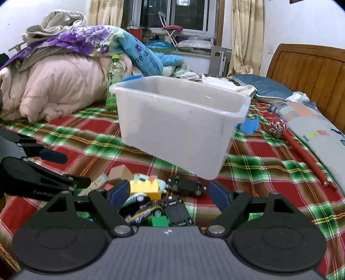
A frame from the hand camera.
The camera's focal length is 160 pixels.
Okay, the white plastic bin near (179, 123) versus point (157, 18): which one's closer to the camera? The white plastic bin near (179, 123).
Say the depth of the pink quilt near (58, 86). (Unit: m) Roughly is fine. Roughly 0.42m.
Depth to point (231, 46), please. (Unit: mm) Roughly 1706mm.
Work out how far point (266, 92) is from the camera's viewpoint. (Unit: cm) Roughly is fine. Roughly 82cm.
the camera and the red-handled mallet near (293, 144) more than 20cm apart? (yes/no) Yes.
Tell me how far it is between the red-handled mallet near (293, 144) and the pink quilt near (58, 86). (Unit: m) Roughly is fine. Roughly 0.79m.
